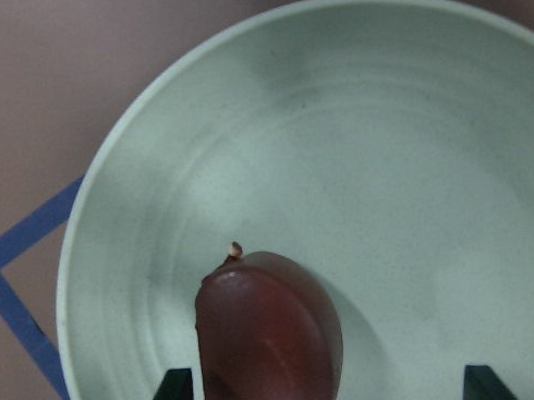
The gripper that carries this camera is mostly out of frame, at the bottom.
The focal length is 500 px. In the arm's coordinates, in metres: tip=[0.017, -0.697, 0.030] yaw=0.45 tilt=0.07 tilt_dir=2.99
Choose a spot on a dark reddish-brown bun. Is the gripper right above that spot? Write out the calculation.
Dark reddish-brown bun: at (268, 360)
Spot straight below the gripper: (325, 384)
Offset right in the image ~ -0.016 m
Offset up in the image ~ 0.015 m
Image right, in the arm's axes = (cos(yaw), sin(yaw)) = (cos(0.45), sin(0.45)) = (0.900, 0.435)
Image up, in the arm's axes = (-sin(yaw), cos(yaw)) = (-0.435, 0.900)
Move = offset right * image right + offset up * image up = -0.016 * (0.900, 0.435) + 0.015 * (-0.435, 0.900) = (-0.021, 0.007) m
Goal = tip + move = (0.017, -0.697) + (-0.021, 0.007) = (-0.004, -0.690) m
Length of the move = sqrt((-0.021)**2 + 0.007**2) = 0.022 m
Lined up (within 0.02 m)? 0.022 >= 0.02, so no
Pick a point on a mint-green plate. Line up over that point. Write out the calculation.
Mint-green plate: at (424, 158)
Spot straight below the gripper: (325, 384)
Offset right in the image ~ 0.035 m
Offset up in the image ~ 0.072 m
Image right, in the arm's axes = (cos(yaw), sin(yaw)) = (cos(0.45), sin(0.45)) = (0.900, 0.435)
Image up, in the arm's axes = (-sin(yaw), cos(yaw)) = (-0.435, 0.900)
Move = offset right * image right + offset up * image up = 0.035 * (0.900, 0.435) + 0.072 * (-0.435, 0.900) = (0.000, 0.080) m
Goal = tip + move = (0.017, -0.697) + (0.000, 0.080) = (0.017, -0.617) m
Length of the move = sqrt(0.000**2 + 0.080**2) = 0.080 m
Lined up already (within 0.02 m)? 0.080 >= 0.02, so no
